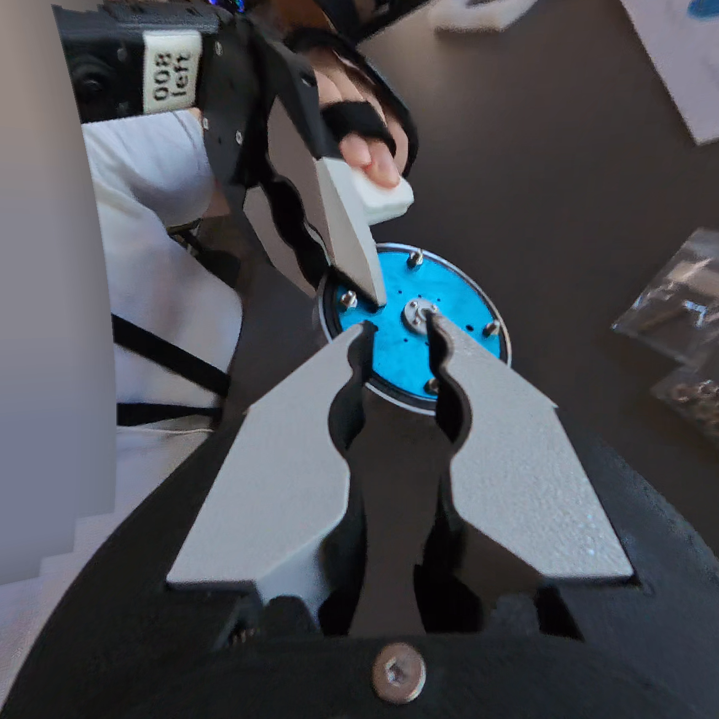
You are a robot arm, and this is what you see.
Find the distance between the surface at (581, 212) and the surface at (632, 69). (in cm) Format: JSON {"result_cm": 12.9}
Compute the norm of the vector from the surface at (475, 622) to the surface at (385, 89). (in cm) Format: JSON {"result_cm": 26.7}
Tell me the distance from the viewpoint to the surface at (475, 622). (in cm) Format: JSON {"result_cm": 16.2}
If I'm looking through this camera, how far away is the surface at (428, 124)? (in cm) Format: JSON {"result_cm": 37.4}
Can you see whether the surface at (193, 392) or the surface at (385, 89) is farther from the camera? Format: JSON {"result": "surface at (193, 392)"}
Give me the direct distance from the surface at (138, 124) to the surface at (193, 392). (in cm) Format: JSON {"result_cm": 22.1}
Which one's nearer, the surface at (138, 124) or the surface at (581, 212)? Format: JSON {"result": "surface at (581, 212)"}
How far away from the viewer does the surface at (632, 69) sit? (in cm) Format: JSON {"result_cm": 27.7}
